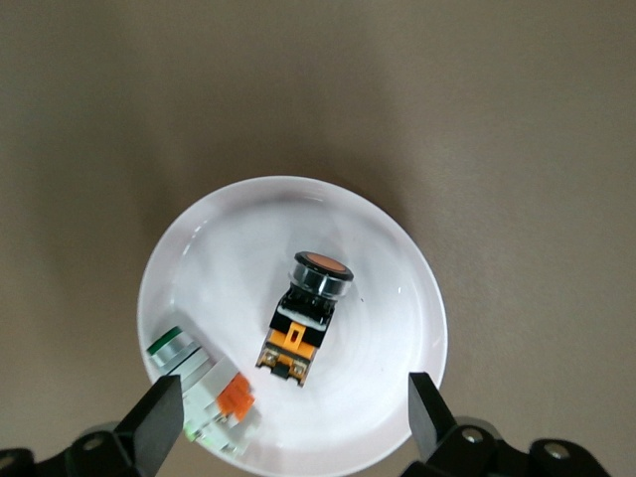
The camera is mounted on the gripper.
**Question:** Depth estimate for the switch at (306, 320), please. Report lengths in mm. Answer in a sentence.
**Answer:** It's about 198 mm away.

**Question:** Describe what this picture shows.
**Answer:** Two push-button switch-like components, one mostly black and yellow and the other mostly white with orange and green parts, lie on a round white plate on a plain brownish surface, with dark gripper fingers at the bottom edge.

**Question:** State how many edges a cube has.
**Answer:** A cube has 12 edges.

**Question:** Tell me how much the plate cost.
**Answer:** Can't tell from the photo.

